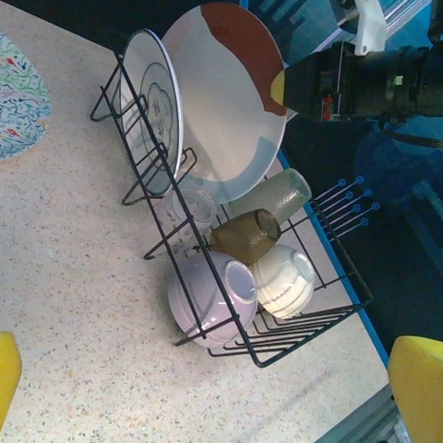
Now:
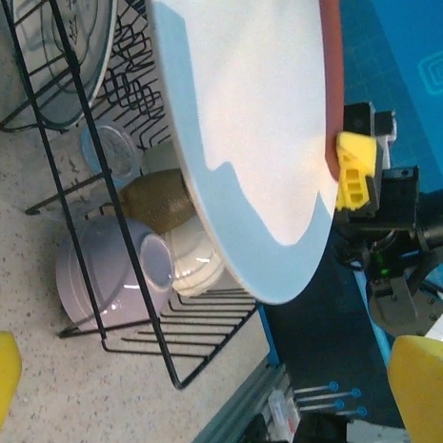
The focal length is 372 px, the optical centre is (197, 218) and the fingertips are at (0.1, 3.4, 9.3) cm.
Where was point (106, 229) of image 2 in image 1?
[199, 262]
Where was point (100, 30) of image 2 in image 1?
[176, 125]
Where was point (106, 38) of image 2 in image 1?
[178, 131]
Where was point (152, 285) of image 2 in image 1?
[238, 298]
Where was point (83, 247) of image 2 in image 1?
[184, 277]
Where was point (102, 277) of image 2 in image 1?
[200, 297]
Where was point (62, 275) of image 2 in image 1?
[173, 300]
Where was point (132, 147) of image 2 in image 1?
[210, 198]
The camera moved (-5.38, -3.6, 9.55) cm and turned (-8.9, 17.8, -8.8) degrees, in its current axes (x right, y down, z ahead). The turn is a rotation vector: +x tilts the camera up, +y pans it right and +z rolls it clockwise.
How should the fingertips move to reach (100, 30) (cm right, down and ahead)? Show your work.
Same point in image 1: (176, 125)
Lens distortion: small
Corrected for the turn = (176, 125) rotated by (8.9, -17.8, 8.8) degrees = (71, 40)
Disparity in x = 71 - 100 = -29 px
Pixels from centre = 71 - 197 = -126 px
Depth = (focal length * move right - pixels from centre * move ahead) / disparity = (372 * (-5.38) - (-126) * 9.55) / (-29) = (-2001.36 - (-1203.3)) / (-29) = -798.06 / (-29) = 27.5 cm
Right of the camera ≈ -7.2 cm
Down from the camera ≈ -14.0 cm
Offset = (right, down, depth) - fingertips = (-7.2, -14.0, 27.5) - (0.1, 3.4, 9.3) = (-7.3, -17.4, 18.2) cm
Between the fingers? no
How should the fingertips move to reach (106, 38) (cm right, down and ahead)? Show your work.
Same point in image 1: (178, 131)
Lens distortion: small
Corrected for the turn = (178, 131) rotated by (8.9, -17.8, 8.8) degrees = (73, 47)
Disparity in x = 73 - 106 = -33 px
Pixels from centre = 73 - 197 = -124 px
Depth = (focal length * move right - pixels from centre * move ahead) / disparity = (372 * (-5.38) - (-124) * 9.55) / (-33) = (-2001.36 - (-1184.2)) / (-33) = -817.16 / (-33) = 24.8 cm
Right of the camera = (x - centre x) * depth / focal length = (106 - 197) * 24.8 / 372 = -6.1 cm
Down from the camera = (y - centre y) * depth / focal length = (38 - 218) * 24.8 / 372 = -12.0 cm
Offset = (right, down, depth) - fingertips = (-6.1, -12.0, 24.8) - (0.1, 3.4, 9.3) = (-6.2, -15.4, 15.5) cm
Between the fingers? no
